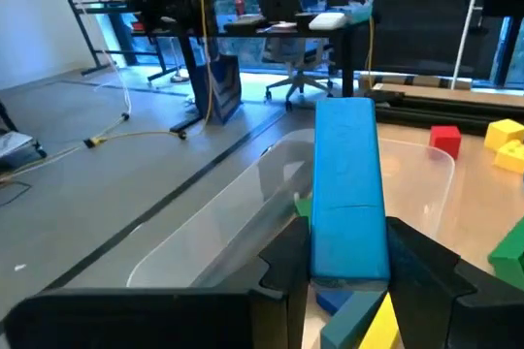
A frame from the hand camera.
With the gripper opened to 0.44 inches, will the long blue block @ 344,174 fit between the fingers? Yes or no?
No.
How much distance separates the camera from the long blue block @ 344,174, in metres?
0.107 metres.
